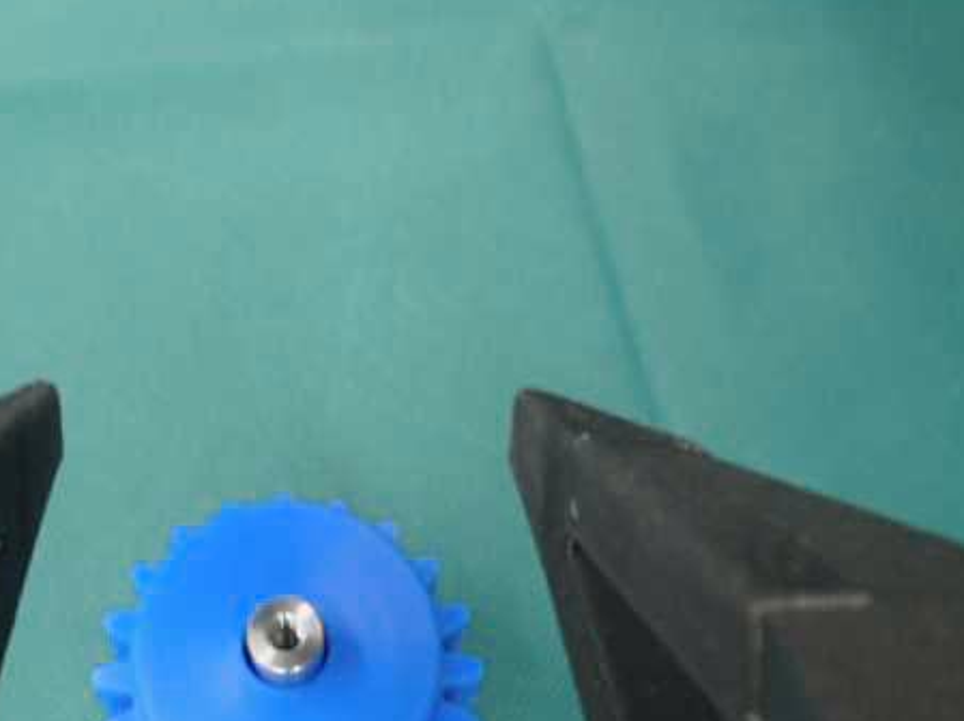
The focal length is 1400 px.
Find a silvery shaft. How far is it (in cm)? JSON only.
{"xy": [288, 642], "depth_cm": 21.8}
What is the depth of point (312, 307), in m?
0.30
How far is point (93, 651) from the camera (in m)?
0.27
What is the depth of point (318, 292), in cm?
30.3
